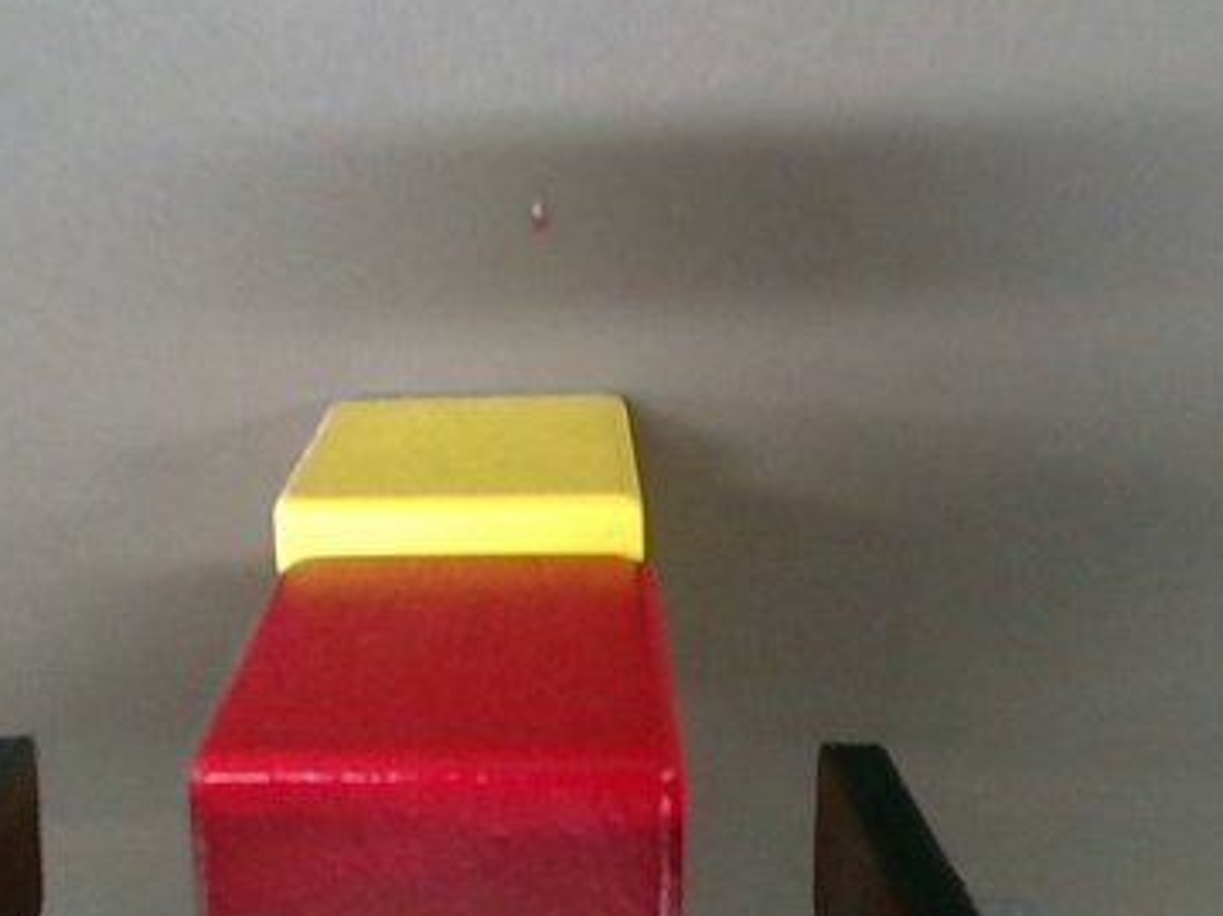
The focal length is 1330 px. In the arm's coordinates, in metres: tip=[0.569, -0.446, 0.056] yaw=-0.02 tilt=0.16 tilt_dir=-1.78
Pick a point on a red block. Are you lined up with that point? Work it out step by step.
Red block: pixel (437, 805)
Spot straight below the gripper: (432, 772)
Offset right in the picture ≈ 0.004 m
Offset up in the picture ≈ 0.014 m, after correcting for the viewing angle (in raw pixels, the point is below the landing spot)
Picture right, in the arm's axes = (cos(yaw), sin(yaw)) = (cos(-0.02), sin(-0.02)) = (1.000, -0.020)
Picture up, in the arm's axes = (-sin(yaw), cos(yaw)) = (0.020, 1.000)
Move = offset right · picture right + offset up · picture up = 0.004 · (1.000, -0.020) + 0.014 · (0.020, 1.000) = (0.004, 0.014) m
Target = tip + move = (0.569, -0.446) + (0.004, 0.014) = (0.573, -0.432) m
Distance to move = √(0.004² + 0.014²) = 0.015 m
Lined up (within 0.02 m)? 0.015 < 0.02, so yes
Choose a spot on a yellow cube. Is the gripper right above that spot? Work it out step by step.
Yellow cube: pixel (454, 481)
Spot straight below the gripper: (432, 772)
Offset right in the picture ≈ 0.001 m
Offset up in the picture ≈ 0.026 m
Picture right, in the arm's axes = (cos(yaw), sin(yaw)) = (cos(-0.02), sin(-0.02)) = (1.000, -0.020)
Picture up, in the arm's axes = (-sin(yaw), cos(yaw)) = (0.020, 1.000)
Move = offset right · picture right + offset up · picture up = 0.001 · (1.000, -0.020) + 0.026 · (0.020, 1.000) = (0.002, 0.026) m
Target = tip + move = (0.569, -0.446) + (0.002, 0.026) = (0.571, -0.420) m
Distance to move = √(0.002² + 0.026²) = 0.026 m
Lined up (within 0.02 m)? 0.026 ≥ 0.02, so no
